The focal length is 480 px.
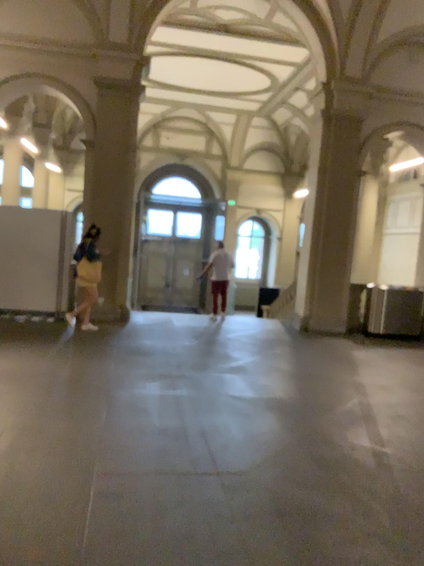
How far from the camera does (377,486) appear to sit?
320cm

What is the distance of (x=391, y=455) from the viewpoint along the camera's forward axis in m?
3.71

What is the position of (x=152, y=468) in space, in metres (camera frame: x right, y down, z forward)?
(-0.40, 1.25, 3.19)

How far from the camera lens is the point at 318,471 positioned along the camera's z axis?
335cm

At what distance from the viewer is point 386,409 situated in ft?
15.8

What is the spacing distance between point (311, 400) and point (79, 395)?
2.30m

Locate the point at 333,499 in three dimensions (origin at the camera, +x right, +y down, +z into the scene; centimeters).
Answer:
(75, 136, 298)

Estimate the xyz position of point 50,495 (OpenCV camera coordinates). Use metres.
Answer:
(-0.94, 1.24, 2.78)

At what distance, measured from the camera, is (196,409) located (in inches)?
173

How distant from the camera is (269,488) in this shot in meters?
3.05

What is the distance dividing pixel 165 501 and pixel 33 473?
89cm

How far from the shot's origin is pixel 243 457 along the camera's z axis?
3.47 meters

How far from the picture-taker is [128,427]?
386 centimetres

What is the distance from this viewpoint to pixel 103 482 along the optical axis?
2.97 m
